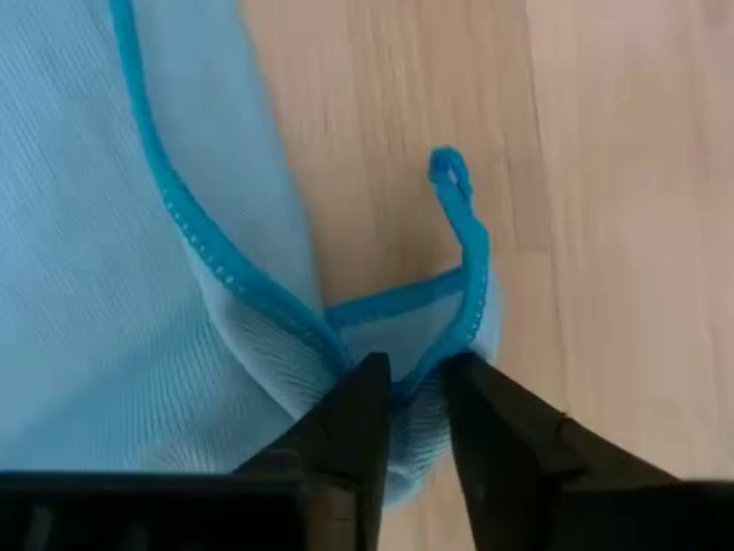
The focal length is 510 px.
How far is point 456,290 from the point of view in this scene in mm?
123

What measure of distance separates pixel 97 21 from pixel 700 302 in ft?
0.562

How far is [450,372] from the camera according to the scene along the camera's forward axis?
0.303 feet

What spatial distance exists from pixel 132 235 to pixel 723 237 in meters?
0.159

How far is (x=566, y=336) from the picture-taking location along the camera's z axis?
0.136 meters

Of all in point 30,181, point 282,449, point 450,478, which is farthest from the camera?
point 450,478

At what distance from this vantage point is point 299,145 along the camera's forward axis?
121mm

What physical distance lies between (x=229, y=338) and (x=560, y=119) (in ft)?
0.332

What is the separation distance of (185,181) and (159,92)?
0.067ft

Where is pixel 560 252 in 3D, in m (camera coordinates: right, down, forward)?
(0.052, -0.006, 0.135)

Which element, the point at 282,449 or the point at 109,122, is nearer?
the point at 282,449

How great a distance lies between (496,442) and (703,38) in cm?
13.9

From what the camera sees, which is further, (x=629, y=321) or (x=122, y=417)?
(x=629, y=321)

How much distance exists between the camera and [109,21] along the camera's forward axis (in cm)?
11.1

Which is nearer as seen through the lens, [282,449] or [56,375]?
[282,449]

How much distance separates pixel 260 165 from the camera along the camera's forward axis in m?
0.117

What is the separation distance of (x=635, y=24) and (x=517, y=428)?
12.5cm

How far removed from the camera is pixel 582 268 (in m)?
0.136

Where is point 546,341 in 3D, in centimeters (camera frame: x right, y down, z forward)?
(4.8, 1.8, 13.5)

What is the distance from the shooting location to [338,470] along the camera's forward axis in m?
0.056

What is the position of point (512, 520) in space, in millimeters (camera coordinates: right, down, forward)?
(19, 32, 64)

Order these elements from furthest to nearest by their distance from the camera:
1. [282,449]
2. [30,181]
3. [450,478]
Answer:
[450,478]
[30,181]
[282,449]

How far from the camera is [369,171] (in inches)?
4.88
